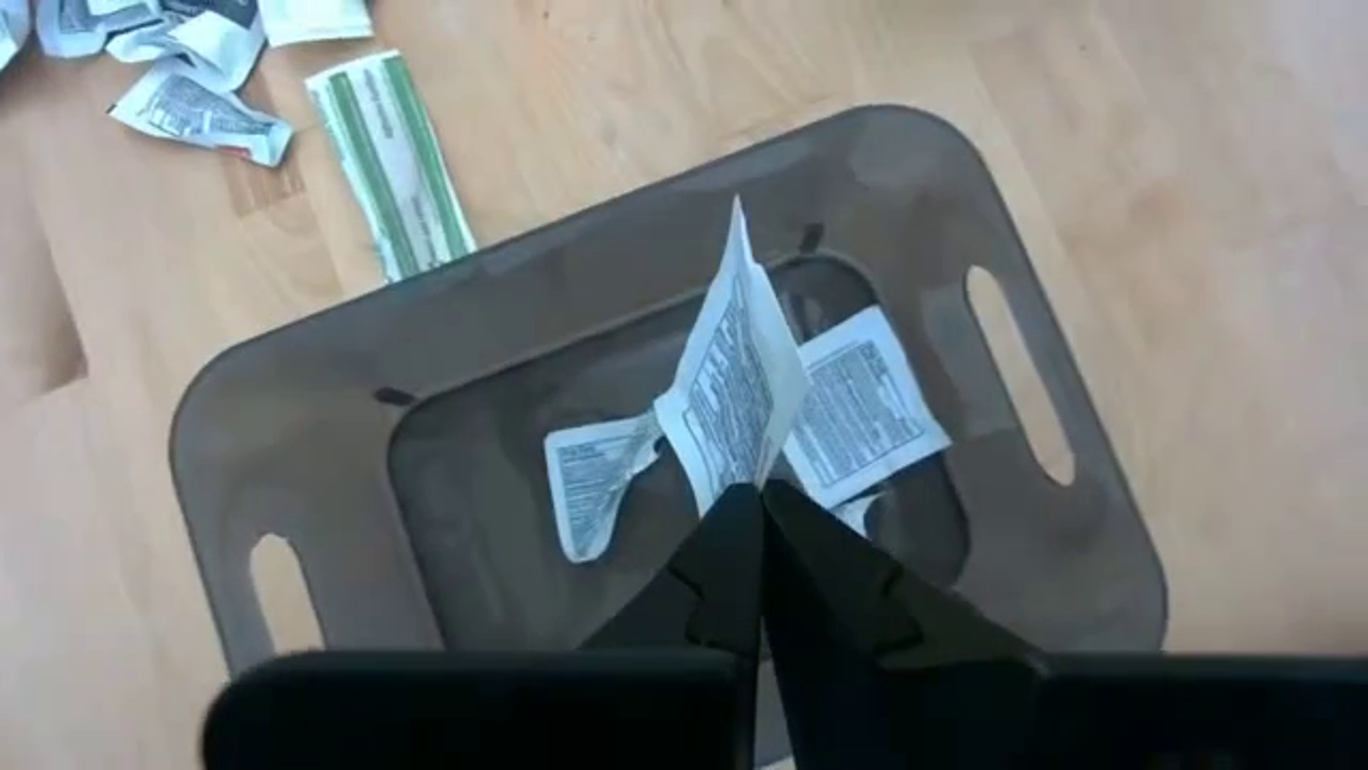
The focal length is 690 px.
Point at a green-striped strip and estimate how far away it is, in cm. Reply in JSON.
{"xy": [338, 84], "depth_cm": 25.0}
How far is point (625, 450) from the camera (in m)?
0.232
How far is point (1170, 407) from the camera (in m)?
0.228
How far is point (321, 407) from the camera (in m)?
0.241
